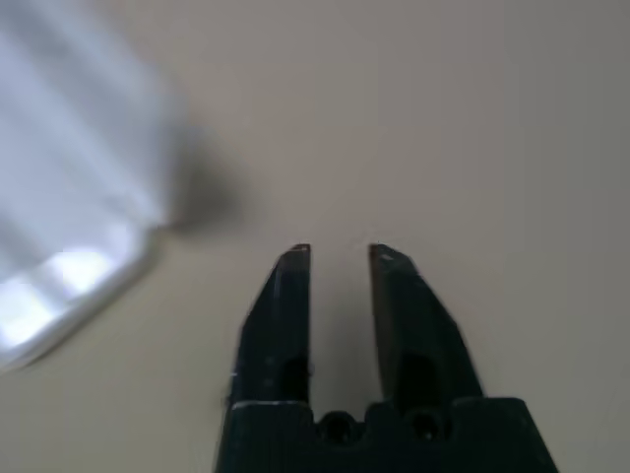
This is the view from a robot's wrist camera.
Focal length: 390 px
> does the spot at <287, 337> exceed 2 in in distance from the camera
Yep
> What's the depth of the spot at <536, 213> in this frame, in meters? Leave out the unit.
0.229
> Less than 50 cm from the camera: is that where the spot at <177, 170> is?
Yep
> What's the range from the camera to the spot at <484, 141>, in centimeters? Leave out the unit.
23.6
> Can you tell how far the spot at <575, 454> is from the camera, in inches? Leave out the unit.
7.7
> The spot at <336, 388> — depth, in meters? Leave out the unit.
0.186
